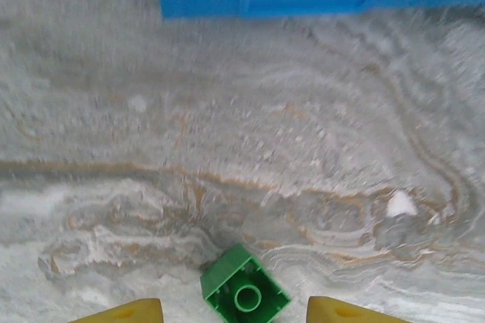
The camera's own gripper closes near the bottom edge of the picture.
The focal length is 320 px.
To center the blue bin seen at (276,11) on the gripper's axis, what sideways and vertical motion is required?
right by 2.2 cm; up by 8.7 cm
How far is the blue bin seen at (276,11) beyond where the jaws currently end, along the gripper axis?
12.4 cm
